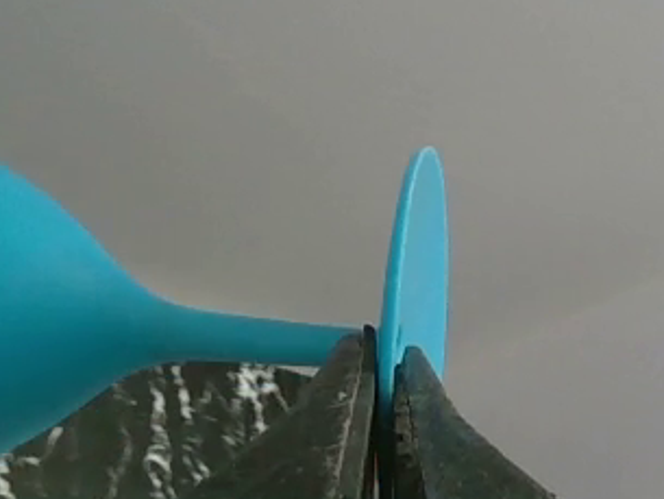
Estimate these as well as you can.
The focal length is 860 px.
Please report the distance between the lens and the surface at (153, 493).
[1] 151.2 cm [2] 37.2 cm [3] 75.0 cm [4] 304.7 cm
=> 3
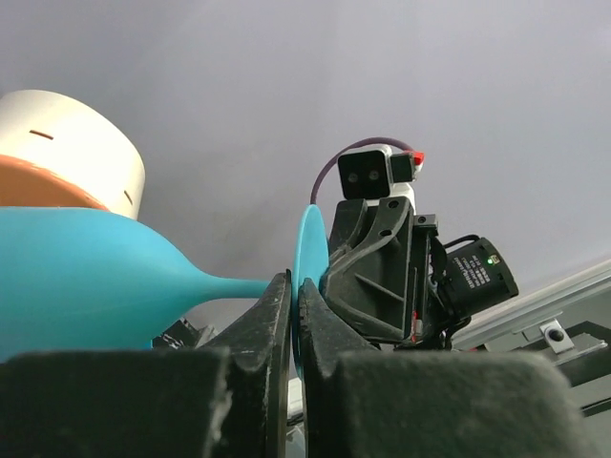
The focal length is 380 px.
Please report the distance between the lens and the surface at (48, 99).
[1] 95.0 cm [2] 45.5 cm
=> 2
